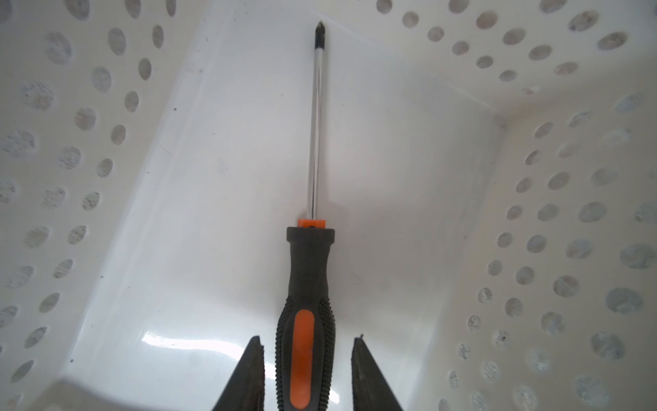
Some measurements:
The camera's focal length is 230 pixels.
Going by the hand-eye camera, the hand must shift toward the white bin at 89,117 up.
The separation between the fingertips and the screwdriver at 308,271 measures 1.2 inches.
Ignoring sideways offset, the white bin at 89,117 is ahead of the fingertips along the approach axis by 1.3 inches.
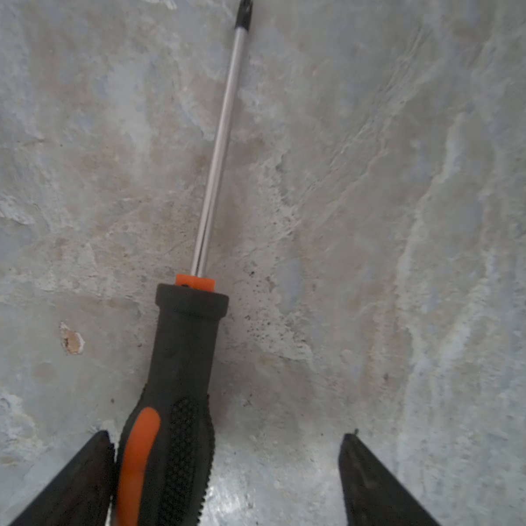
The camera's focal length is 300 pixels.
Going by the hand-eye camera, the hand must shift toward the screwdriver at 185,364 up.
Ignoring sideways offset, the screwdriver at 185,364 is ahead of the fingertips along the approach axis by 0.4 inches.
